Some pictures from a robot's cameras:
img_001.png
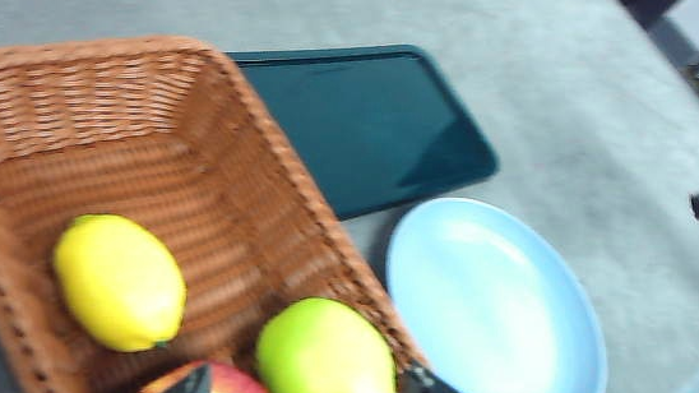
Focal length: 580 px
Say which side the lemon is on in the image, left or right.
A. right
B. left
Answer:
B.
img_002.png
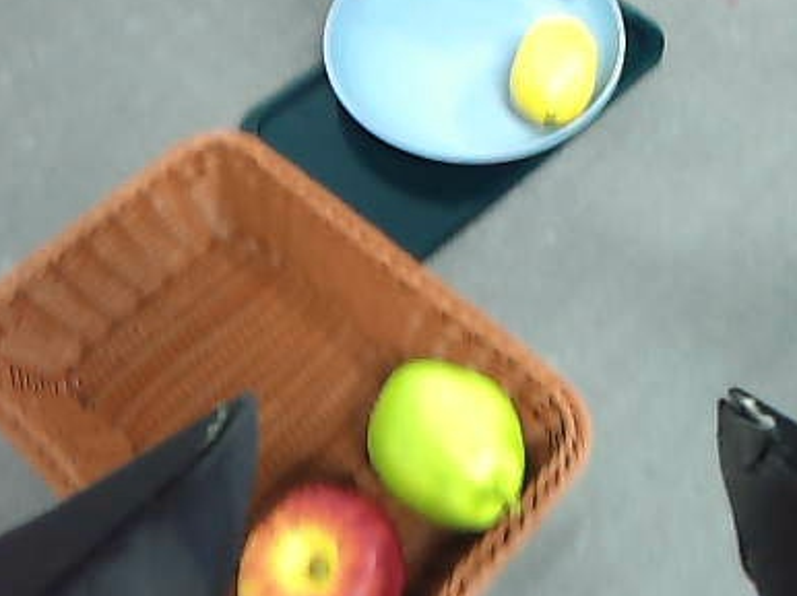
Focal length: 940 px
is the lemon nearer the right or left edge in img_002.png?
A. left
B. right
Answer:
B.
